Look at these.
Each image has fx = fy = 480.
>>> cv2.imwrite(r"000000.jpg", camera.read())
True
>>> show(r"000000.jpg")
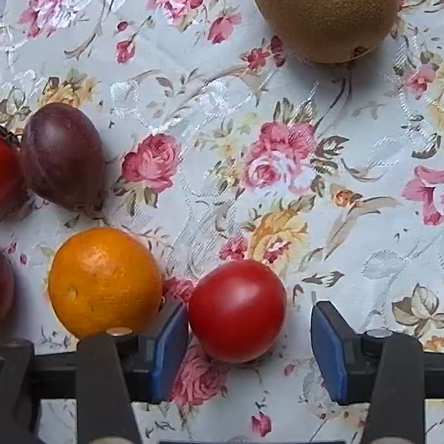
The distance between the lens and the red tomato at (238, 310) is 13.0 cm.
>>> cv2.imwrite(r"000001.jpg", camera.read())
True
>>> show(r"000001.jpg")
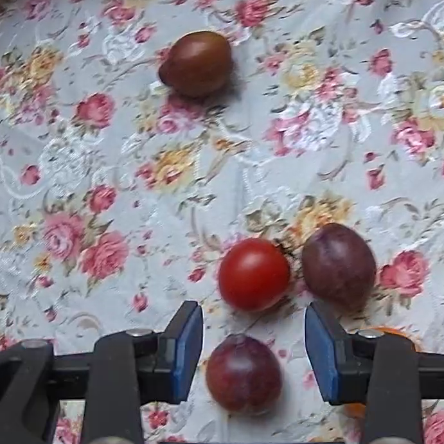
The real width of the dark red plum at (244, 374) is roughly 3.4 cm.
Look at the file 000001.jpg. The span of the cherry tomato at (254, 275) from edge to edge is 3.4 cm.
